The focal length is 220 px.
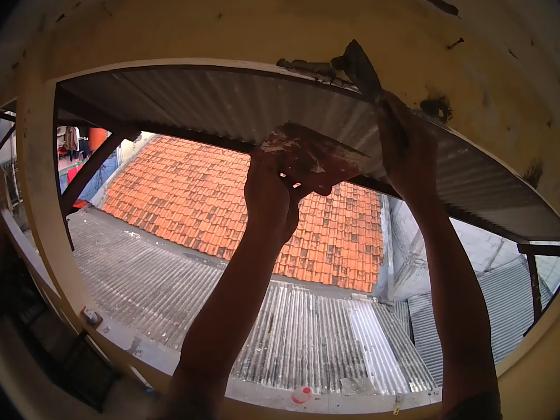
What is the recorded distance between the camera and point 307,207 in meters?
4.985

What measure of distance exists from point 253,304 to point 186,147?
6659mm

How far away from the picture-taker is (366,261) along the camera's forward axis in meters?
4.370

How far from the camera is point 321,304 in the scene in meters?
3.304

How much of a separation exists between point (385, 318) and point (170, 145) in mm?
7165

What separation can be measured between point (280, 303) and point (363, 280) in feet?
6.205

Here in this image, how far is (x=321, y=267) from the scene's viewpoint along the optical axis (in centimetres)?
409.9

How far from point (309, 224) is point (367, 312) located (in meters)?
2.206

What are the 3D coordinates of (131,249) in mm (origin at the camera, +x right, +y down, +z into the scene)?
(-2711, 727, 3324)

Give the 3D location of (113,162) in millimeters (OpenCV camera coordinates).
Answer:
(-5643, -1574, 5795)

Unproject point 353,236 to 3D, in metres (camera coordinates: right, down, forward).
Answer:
(1.629, 0.602, 4.694)

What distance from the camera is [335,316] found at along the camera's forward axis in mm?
3116

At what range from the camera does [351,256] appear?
14.543ft

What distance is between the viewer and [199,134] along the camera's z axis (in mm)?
1269

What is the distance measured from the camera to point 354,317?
3.110 metres

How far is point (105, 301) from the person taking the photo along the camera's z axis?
1922 millimetres

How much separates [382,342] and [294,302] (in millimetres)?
1537

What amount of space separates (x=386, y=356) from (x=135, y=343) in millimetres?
2885
